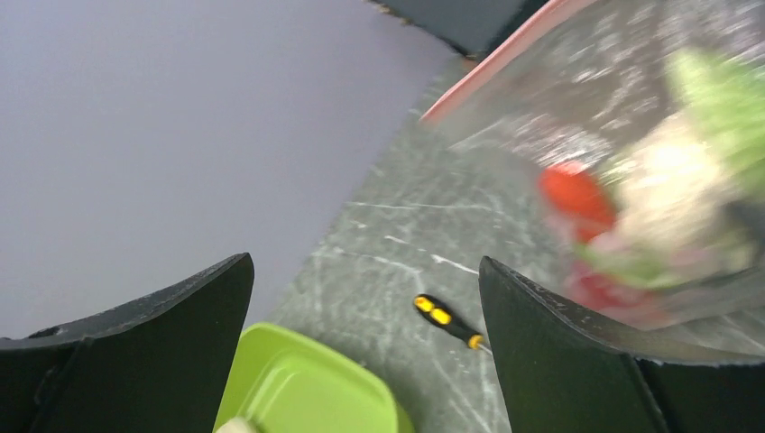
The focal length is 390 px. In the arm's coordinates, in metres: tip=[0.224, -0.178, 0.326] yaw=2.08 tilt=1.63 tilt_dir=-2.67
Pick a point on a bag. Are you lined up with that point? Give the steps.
Bag: pixel (670, 220)
Spot straight below the gripper: below the picture
Offset right in the picture ~ 0.112 m
Offset up in the picture ~ 0.049 m
Picture right, in the arm's axes = (cos(yaw), sin(yaw)) = (cos(2.08), sin(2.08)) = (-0.487, 0.873)
Picture up, in the arm's axes = (-sin(yaw), cos(yaw)) = (-0.873, -0.487)
Move = offset right * picture right + offset up * picture up = 0.112 * (-0.487, 0.873) + 0.049 * (-0.873, -0.487) = (-0.097, 0.074) m
Goal = tip + move = (0.224, -0.178) + (-0.097, 0.074) = (0.127, -0.104) m
Distance to move = sqrt((-0.097)**2 + 0.074**2) = 0.122 m
Lined up (within 0.02 m)? 0.122 >= 0.02, so no
